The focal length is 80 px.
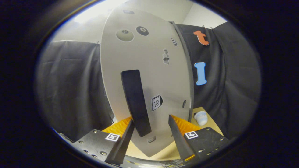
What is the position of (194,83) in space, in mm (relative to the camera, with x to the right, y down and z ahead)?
(639, -62, 1006)

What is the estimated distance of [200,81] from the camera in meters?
0.978

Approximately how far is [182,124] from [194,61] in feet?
3.715

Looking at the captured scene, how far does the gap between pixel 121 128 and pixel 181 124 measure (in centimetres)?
8.9

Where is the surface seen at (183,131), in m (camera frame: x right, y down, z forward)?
(0.043, 0.068, 0.080)

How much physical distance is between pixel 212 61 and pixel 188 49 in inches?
17.49

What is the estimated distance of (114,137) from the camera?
6.0 cm

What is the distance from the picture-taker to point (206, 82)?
0.942m

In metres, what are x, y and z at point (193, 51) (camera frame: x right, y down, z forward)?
(0.633, -0.617, 0.900)

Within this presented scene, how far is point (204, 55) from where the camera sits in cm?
86.4

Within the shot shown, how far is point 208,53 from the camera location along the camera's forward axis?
833 mm

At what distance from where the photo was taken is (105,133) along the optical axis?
0.064 metres

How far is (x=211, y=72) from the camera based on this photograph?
888 millimetres

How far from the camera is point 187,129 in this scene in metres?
0.081
